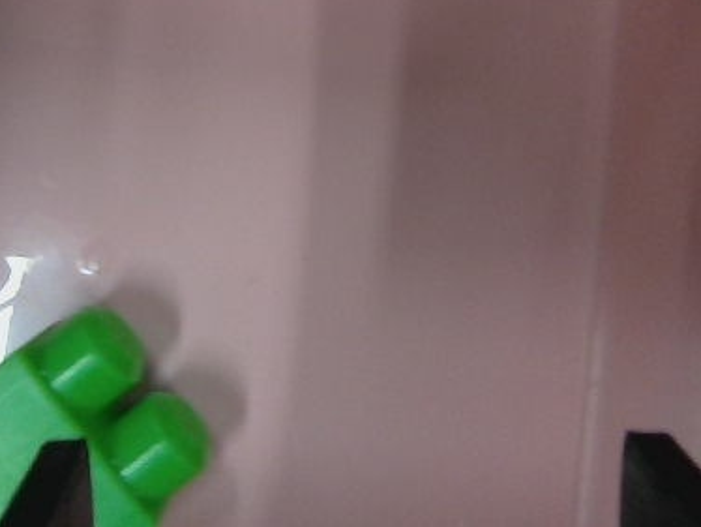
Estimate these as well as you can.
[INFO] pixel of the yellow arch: Not in the image.
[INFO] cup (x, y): Not in this picture.
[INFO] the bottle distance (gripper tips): Not in view.
